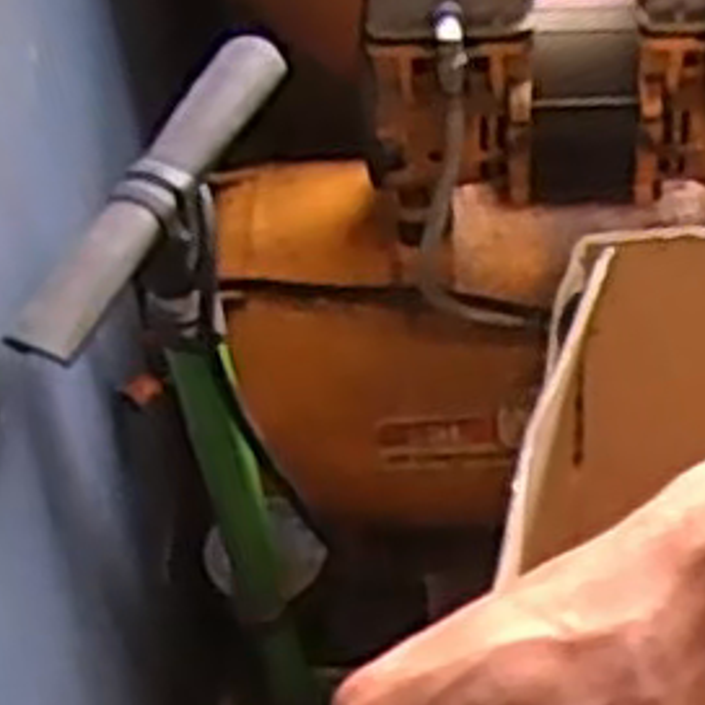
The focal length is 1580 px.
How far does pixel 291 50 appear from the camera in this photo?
50.37 inches

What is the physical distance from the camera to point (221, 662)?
4.270ft

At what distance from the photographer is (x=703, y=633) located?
361mm

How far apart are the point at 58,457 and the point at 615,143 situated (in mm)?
417

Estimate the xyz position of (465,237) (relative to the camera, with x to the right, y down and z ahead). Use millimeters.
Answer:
(84, -85, 1180)

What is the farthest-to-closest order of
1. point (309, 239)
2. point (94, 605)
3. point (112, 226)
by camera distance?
point (309, 239) → point (94, 605) → point (112, 226)

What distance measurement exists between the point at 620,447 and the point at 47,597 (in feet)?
1.275

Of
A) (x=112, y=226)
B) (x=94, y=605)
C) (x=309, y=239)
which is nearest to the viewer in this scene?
(x=112, y=226)

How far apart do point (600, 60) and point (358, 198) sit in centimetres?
25.9

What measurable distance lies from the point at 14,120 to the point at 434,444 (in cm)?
45.4

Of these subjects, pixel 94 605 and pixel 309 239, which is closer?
pixel 94 605

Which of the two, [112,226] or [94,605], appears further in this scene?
[94,605]

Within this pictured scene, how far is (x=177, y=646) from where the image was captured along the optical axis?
127.6cm

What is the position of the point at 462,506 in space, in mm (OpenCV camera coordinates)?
(86, 121, 1233)

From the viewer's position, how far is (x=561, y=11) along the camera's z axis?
1012 mm

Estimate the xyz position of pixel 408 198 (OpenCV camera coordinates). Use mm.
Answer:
(39, -107, 1118)

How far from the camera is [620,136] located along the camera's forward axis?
3.429 feet

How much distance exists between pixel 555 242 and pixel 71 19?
15.51 inches

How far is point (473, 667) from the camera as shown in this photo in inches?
14.05

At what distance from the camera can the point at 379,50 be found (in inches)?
39.75

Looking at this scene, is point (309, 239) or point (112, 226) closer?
point (112, 226)

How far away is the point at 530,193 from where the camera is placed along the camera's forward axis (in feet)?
3.663

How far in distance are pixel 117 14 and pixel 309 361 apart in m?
0.277
